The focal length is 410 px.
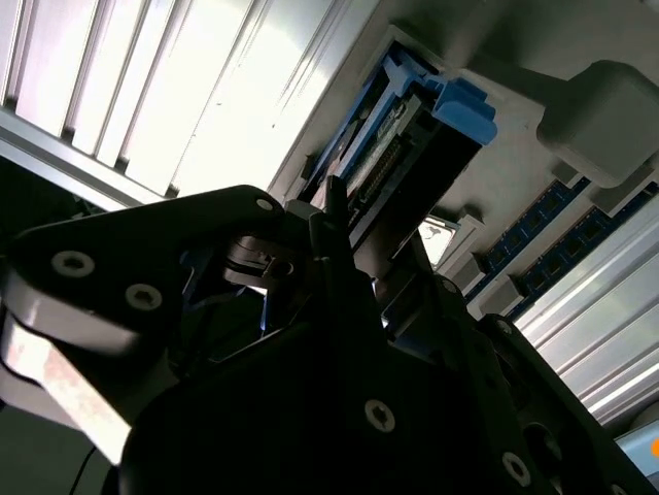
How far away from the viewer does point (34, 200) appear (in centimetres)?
120.8

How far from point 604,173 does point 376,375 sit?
10.3 centimetres

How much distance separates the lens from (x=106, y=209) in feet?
1.01

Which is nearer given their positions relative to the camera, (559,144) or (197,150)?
(559,144)

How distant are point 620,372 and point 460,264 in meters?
0.20

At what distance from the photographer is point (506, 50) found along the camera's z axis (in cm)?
23.3

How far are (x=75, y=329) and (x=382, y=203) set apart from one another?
9.0 cm

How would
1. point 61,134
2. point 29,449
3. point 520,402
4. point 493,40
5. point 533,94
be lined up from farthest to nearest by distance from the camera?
point 29,449
point 61,134
point 493,40
point 533,94
point 520,402

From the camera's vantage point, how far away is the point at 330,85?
0.835 feet

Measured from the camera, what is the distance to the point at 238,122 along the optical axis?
270 mm

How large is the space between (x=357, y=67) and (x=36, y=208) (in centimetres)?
132.7

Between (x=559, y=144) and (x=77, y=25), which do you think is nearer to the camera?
(x=559, y=144)

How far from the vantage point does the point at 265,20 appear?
238 millimetres

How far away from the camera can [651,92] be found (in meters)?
0.11

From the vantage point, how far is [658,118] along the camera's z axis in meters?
0.12

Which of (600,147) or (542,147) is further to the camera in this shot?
(542,147)

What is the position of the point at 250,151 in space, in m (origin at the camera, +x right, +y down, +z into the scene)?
(-0.053, -0.065, 0.279)

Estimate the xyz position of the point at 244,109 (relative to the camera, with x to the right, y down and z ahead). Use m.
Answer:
(-0.055, -0.089, 0.265)

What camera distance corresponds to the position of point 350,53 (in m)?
0.24

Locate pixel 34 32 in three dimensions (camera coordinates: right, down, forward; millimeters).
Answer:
(-182, -132, 249)

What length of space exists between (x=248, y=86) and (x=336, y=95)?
0.184 feet

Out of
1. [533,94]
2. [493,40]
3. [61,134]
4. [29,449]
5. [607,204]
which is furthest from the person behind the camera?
[29,449]

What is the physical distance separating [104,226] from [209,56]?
0.21m
